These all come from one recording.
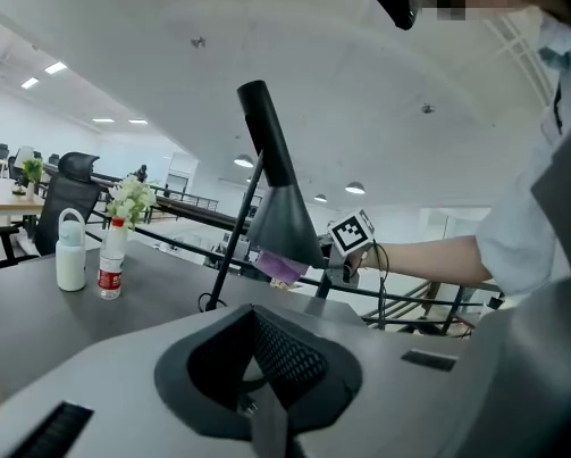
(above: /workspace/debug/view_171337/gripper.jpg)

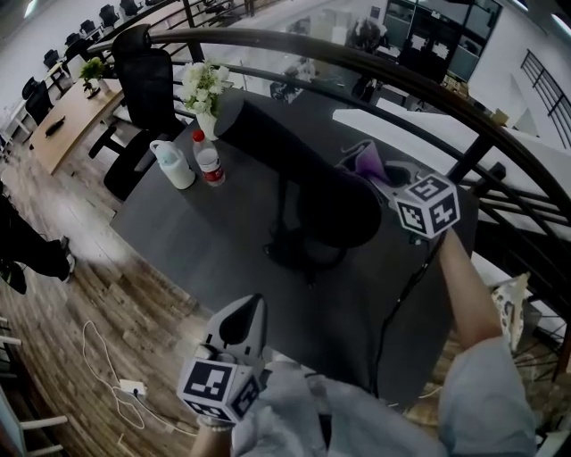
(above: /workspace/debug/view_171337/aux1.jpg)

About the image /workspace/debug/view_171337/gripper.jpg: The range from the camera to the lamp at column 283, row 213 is 237 mm.
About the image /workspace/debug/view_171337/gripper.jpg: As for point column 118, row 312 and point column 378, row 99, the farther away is point column 378, row 99.
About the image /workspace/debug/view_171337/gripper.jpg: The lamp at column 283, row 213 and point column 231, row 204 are 6831 mm apart.
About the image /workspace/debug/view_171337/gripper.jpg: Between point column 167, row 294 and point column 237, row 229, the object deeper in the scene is point column 167, row 294.
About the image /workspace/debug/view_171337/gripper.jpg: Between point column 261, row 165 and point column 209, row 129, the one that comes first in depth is point column 261, row 165.
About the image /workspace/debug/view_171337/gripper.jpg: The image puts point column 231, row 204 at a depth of 6645 mm.
